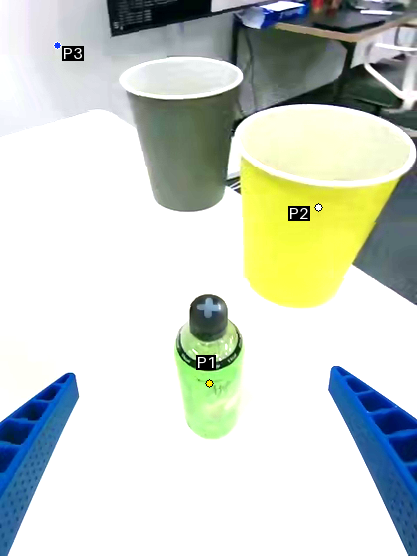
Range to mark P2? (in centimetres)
36.3
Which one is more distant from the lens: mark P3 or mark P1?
mark P3
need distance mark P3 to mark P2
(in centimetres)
177.7
